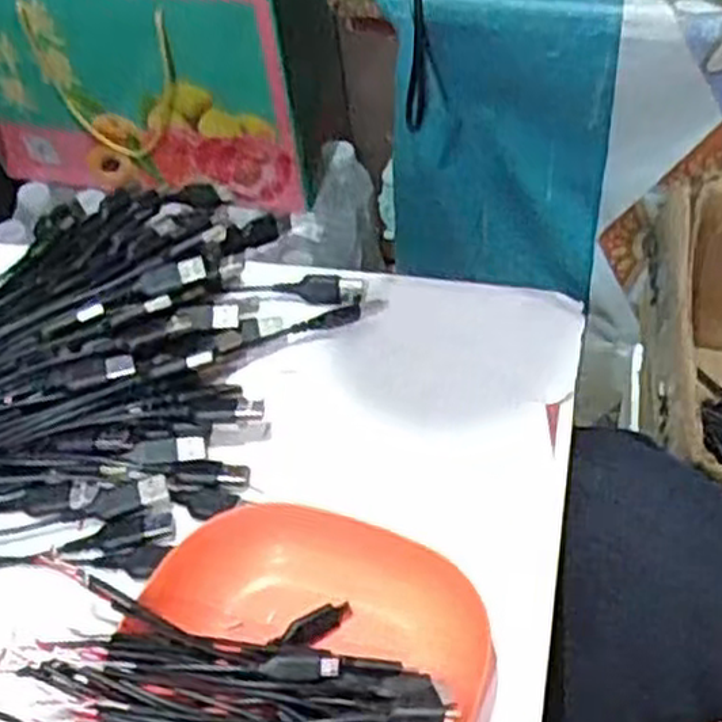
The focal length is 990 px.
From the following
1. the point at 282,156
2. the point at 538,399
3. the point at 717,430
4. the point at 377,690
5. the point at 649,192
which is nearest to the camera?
the point at 377,690

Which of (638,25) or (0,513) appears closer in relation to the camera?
(0,513)

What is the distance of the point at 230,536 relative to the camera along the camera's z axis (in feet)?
1.368

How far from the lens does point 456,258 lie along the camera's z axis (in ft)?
2.837

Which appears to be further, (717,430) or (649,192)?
(649,192)

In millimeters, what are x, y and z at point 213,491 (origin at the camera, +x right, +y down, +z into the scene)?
(-66, 60, 454)

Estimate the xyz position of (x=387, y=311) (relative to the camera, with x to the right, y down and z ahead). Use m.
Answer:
(0.014, -0.025, 0.520)

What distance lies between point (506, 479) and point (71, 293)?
0.236 m

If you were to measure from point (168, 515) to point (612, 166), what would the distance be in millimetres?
466

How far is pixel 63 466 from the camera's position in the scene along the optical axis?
0.467 meters

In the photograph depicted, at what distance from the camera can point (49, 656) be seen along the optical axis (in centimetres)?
37.1

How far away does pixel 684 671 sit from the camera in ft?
1.362

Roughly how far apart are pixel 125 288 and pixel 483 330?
18.0 cm

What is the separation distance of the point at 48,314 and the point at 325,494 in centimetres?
16.7

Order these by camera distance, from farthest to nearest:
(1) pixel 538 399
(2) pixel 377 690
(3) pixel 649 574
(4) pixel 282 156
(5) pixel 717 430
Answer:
(4) pixel 282 156 > (5) pixel 717 430 > (1) pixel 538 399 > (3) pixel 649 574 > (2) pixel 377 690

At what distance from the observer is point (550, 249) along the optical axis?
847 millimetres

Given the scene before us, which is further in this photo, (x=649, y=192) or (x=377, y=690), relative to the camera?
(x=649, y=192)

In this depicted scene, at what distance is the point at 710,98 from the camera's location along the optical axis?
0.684 meters

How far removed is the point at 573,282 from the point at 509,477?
0.461m

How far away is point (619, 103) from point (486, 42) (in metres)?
0.104

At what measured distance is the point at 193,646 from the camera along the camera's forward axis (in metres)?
0.384

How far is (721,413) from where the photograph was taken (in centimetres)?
66.1

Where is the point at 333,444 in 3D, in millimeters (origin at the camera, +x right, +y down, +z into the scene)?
(-13, 40, 466)
